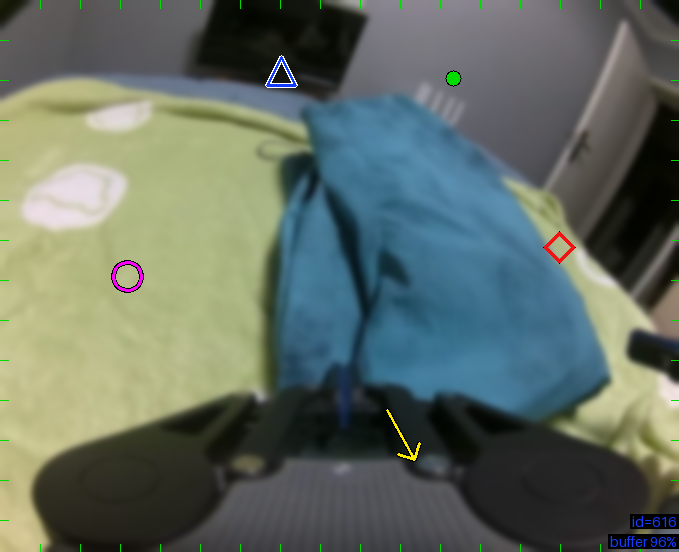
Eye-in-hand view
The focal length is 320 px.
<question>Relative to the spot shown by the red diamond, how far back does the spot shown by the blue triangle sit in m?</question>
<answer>Roughly 0.818 metres.</answer>
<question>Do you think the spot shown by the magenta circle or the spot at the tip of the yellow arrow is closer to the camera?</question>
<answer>the spot at the tip of the yellow arrow</answer>
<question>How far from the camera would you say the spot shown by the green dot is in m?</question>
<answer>1.454 metres or so.</answer>
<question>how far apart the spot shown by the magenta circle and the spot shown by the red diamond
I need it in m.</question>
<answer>It's about 0.671 metres.</answer>
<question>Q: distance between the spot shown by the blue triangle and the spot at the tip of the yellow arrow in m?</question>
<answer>Around 1.782 metres.</answer>
